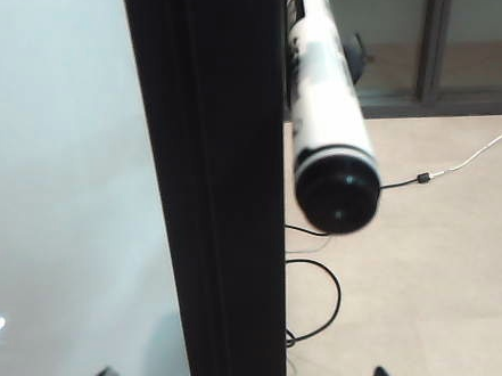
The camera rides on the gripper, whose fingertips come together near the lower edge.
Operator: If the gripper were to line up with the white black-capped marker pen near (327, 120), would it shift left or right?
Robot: Pretty sure it's right.
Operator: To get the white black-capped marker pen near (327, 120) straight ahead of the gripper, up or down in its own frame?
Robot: It's up.
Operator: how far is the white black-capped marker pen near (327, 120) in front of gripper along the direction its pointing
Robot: Still 25 millimeters.
